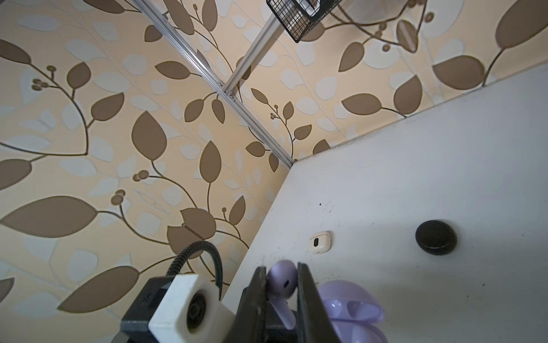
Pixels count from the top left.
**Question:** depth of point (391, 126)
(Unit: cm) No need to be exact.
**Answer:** 55 cm.

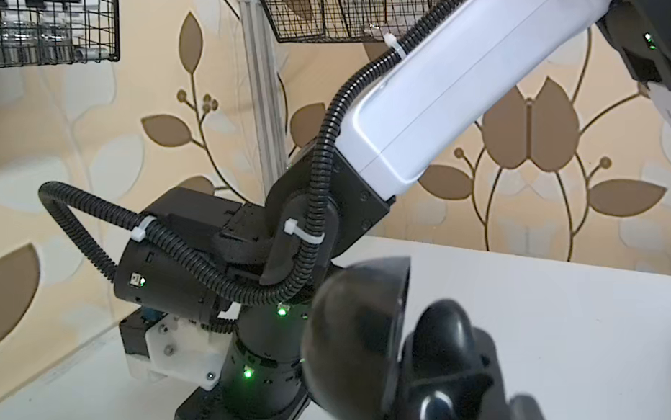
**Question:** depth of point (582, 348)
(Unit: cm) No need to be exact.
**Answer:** 50 cm.

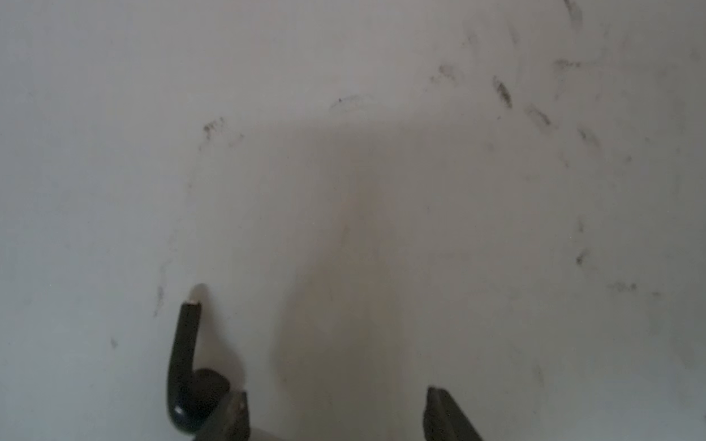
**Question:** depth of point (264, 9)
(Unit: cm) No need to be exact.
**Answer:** 12 cm.

